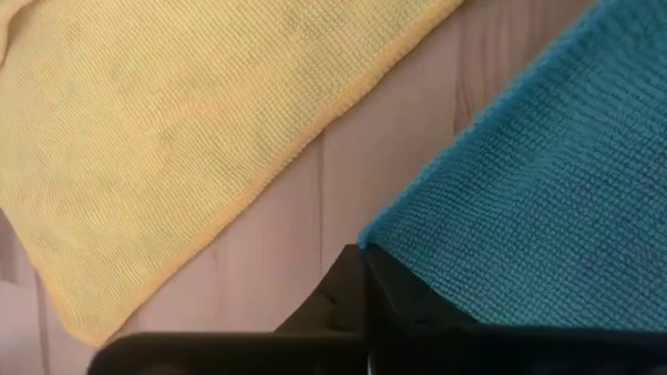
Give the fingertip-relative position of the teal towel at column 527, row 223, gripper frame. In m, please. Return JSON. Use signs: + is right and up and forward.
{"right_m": 0.049, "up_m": 0.012, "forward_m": -0.001}
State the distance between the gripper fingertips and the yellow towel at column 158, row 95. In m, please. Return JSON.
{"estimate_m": 0.109}
